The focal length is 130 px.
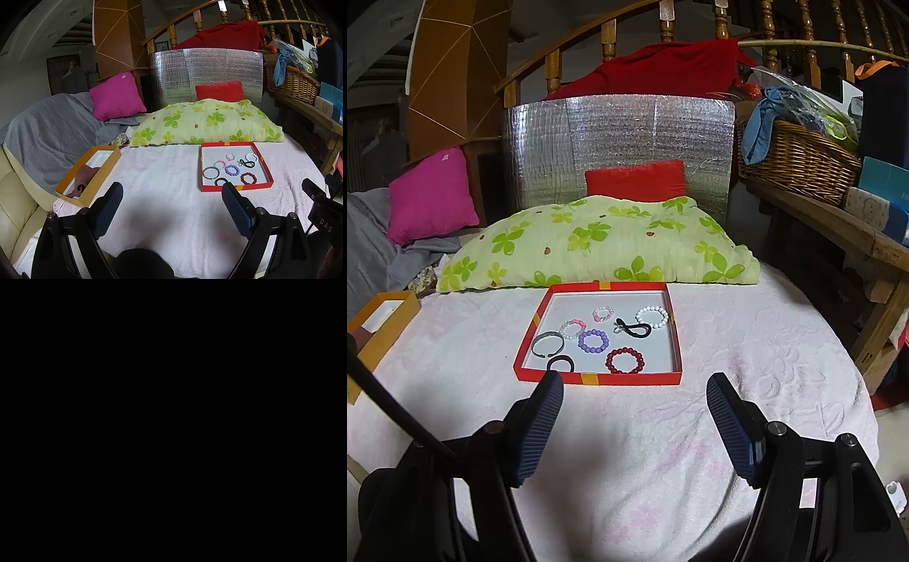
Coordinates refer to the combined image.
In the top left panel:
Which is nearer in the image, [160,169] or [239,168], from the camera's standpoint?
[239,168]

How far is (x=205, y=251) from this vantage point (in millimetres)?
252

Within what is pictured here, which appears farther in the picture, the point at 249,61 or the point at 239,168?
the point at 249,61

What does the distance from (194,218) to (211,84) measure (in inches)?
41.31

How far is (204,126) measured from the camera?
643mm

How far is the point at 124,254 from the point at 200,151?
517 millimetres

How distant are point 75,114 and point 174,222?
2.788 feet

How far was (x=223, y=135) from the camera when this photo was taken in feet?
2.044

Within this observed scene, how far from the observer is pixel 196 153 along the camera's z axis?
606 mm

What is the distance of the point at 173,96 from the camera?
1182 millimetres

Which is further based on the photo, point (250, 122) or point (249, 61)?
point (249, 61)

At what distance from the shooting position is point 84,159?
60.1 cm

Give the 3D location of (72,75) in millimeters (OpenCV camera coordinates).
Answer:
(-3153, -2301, 2828)

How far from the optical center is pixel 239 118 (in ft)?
2.030

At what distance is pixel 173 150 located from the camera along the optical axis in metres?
0.649

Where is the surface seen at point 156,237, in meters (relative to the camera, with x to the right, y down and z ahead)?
(-0.042, 0.251, 0.303)

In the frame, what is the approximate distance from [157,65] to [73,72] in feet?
12.725
